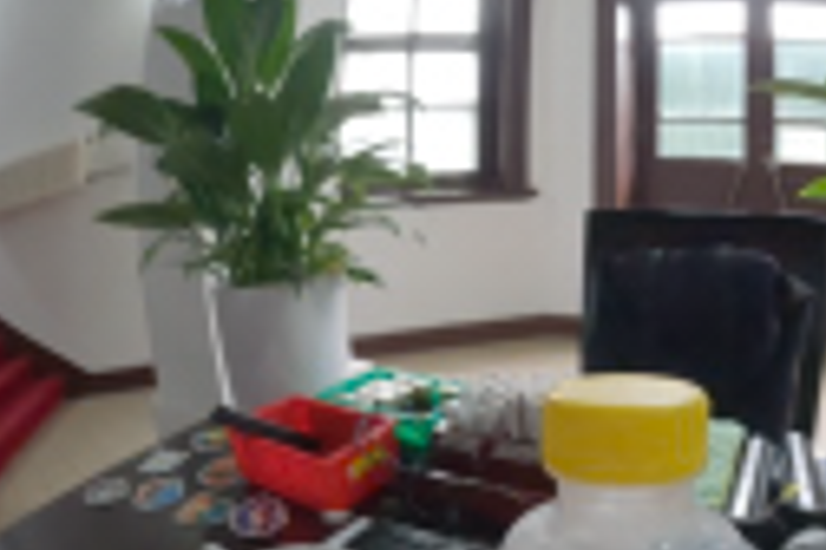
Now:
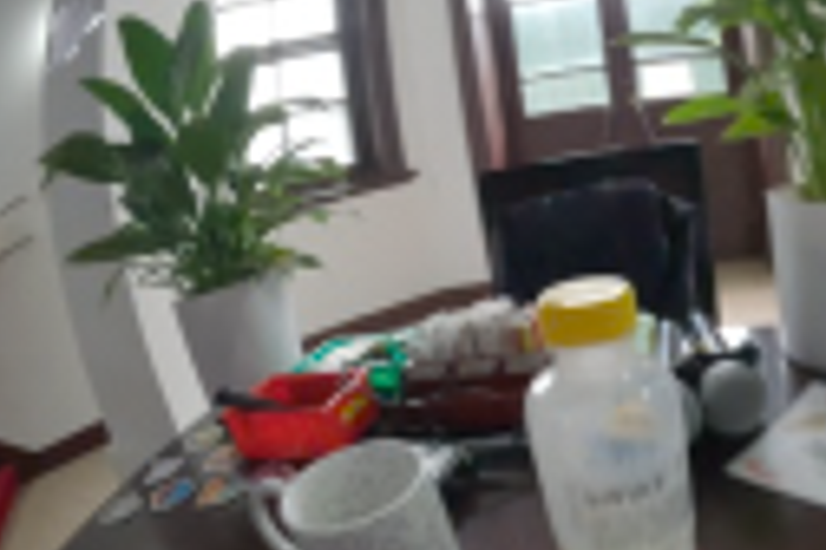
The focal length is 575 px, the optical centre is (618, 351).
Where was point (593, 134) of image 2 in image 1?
[722, 189]
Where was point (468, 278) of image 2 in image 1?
[571, 311]
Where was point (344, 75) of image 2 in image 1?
[479, 79]
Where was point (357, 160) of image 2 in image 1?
[478, 167]
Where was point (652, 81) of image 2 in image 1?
[791, 145]
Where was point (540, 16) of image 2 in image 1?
[686, 57]
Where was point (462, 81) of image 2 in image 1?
[597, 110]
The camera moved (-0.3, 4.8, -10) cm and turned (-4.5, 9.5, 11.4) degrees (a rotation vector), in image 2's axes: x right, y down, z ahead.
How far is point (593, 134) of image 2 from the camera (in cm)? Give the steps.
Match in image 1: (722, 189)
Lens distortion: too large to triangulate
Estimated depth ≈ 342.4 cm
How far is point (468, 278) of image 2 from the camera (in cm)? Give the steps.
Match in image 1: (571, 311)
Lens distortion: small
Without the rotation = (571, 311) rotated by (4.5, -9.5, -11.4) degrees = (461, 284)
Disparity in x = 461 - 468 = -7 px, too small to triangulate
Estimated depth ≈ 349.2 cm
